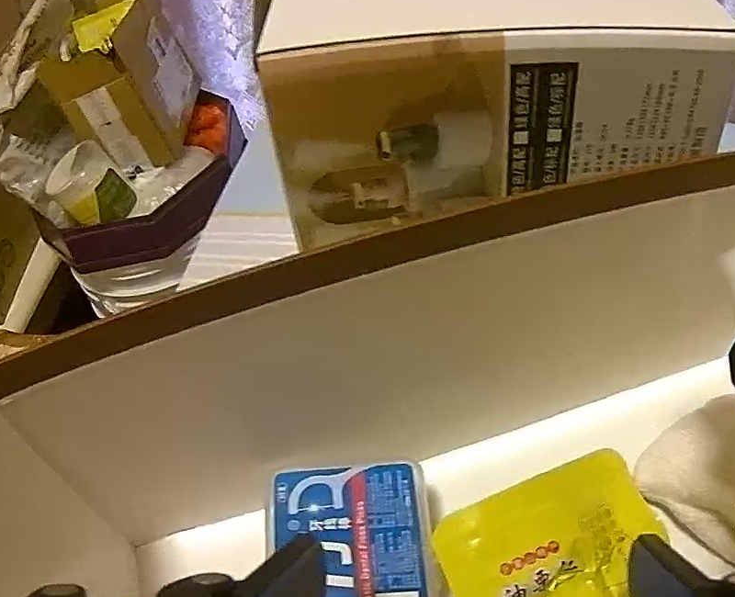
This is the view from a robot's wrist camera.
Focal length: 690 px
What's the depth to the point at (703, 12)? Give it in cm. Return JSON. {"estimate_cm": 22.6}
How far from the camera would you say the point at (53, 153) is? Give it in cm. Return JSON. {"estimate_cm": 77.9}
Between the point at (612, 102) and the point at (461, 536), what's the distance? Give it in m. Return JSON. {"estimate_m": 0.167}
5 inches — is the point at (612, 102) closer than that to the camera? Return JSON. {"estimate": false}
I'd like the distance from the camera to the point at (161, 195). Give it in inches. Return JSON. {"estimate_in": 31.6}
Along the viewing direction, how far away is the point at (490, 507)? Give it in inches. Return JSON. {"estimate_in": 8.5}
